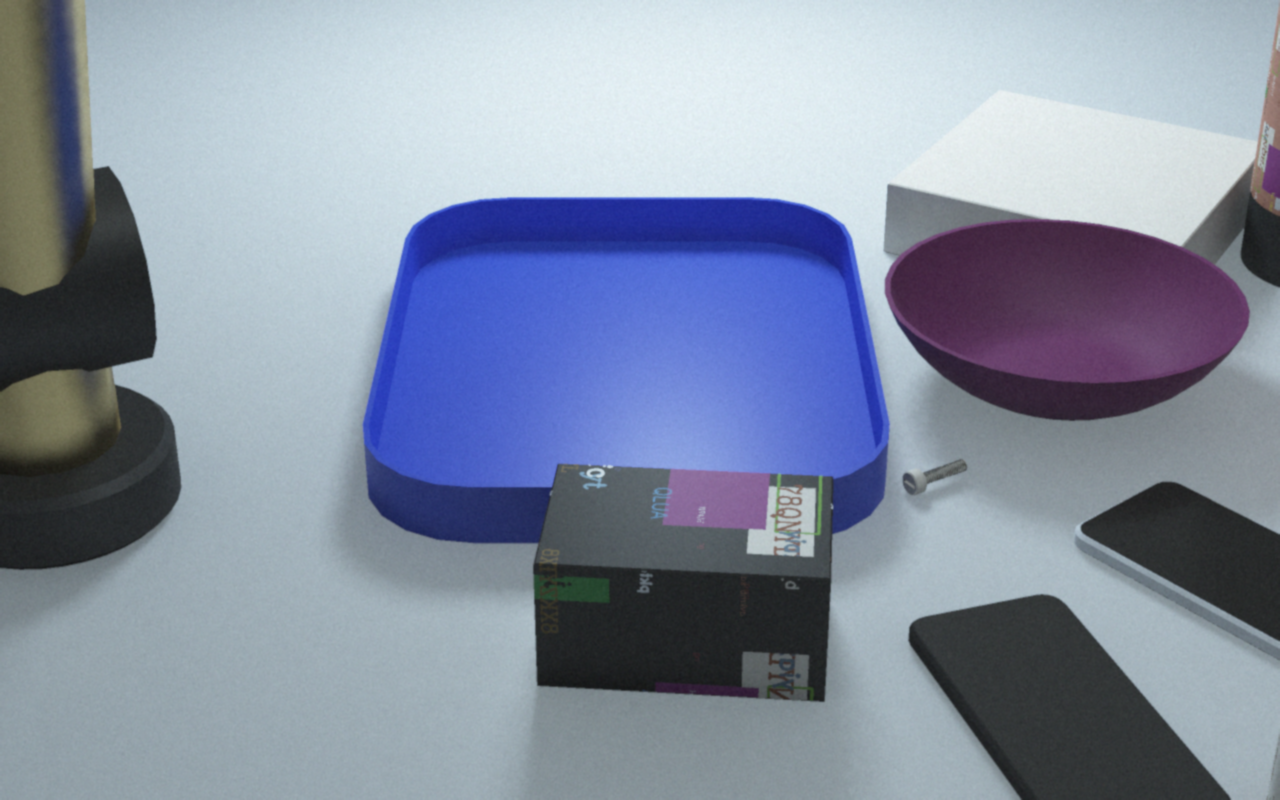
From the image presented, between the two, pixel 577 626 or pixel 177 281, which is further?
pixel 177 281

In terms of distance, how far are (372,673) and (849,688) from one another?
0.19 metres

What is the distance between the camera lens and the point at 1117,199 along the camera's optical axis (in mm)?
1127

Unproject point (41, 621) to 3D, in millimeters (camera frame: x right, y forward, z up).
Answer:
(-248, 866, -92)

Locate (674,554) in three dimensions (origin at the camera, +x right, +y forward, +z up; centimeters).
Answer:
(1.3, 80.3, -5.9)

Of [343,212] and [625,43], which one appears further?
[625,43]

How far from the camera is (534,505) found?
0.91 metres

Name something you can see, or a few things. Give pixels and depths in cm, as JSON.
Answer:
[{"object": "bowl", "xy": [1065, 315], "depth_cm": 108.3}, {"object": "bolt", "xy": [921, 479], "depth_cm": 94.3}]

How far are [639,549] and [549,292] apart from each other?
0.34 metres

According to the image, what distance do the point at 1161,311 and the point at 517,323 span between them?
33.0 cm

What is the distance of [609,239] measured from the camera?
1.17 meters

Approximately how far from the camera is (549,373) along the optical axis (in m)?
1.04

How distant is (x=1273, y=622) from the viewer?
0.85 meters

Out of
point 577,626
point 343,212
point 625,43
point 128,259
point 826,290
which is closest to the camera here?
point 577,626

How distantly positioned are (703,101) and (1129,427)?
46.1 cm

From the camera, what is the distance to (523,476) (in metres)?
0.96

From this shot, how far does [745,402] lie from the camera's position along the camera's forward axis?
1016 mm

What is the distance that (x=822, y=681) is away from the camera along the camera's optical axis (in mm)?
813
